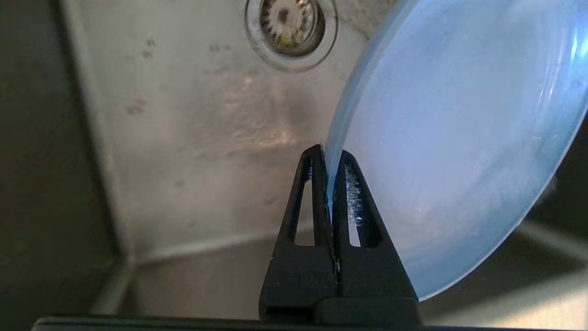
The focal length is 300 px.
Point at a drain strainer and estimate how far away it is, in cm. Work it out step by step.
Pixel: (291, 25)
Edges: (248, 35), (335, 35)
Size in pixels = 335 - 248 = 87 px
Real size ≈ 11.6 cm
Depth = focal length · real size / size in pixels = 300 · 11.6 / 87 = 40.0 cm
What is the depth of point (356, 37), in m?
0.40
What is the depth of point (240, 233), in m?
0.40
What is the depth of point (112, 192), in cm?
33.6
